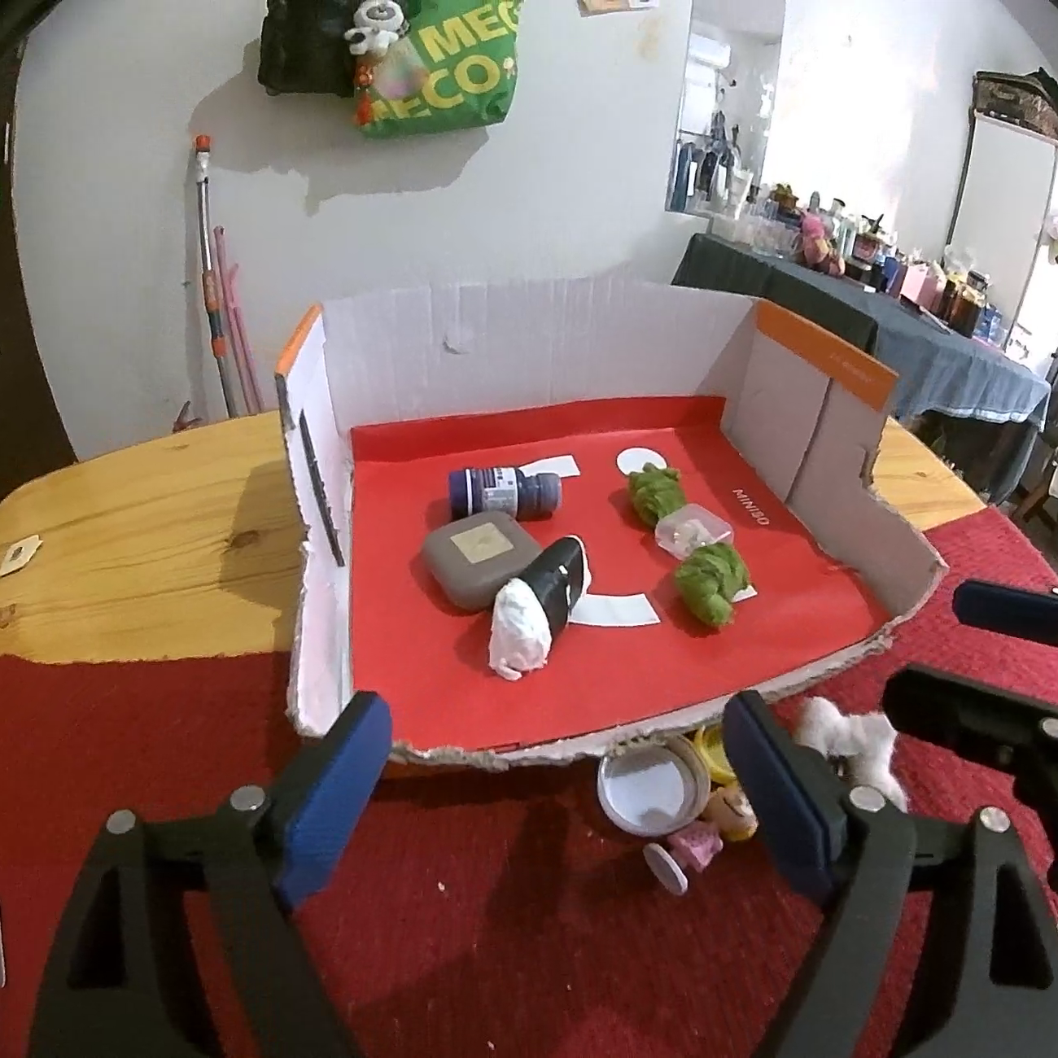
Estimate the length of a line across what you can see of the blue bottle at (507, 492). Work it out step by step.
Physical size: about 5.8 cm
Edge pixels: (448, 493), (561, 492)
Size in pixels = sqrt((561 - 448)^2 + (493 - 492)^2) = 113 px
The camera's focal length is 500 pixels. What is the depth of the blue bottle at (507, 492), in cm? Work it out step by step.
Depth = focal length * physical size / size in pixels = 500 * 5.8 / 113 = 25.7 cm
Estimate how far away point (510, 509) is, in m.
0.252
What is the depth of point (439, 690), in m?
0.187
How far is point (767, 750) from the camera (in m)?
0.087
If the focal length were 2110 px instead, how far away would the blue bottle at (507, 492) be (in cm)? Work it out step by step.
Depth = focal length * physical size / size in pixels = 2110 * 5.8 / 113 = 108.3 cm
